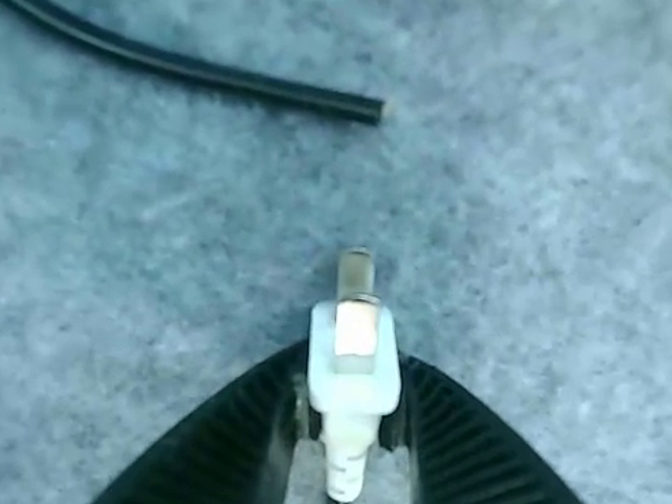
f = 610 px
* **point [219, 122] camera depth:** 144 mm.
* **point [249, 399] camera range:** 108 mm.
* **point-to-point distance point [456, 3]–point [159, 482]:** 112 mm.
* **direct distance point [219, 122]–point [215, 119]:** 1 mm.
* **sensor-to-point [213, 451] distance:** 96 mm.
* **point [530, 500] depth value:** 87 mm.
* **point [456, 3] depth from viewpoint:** 135 mm.
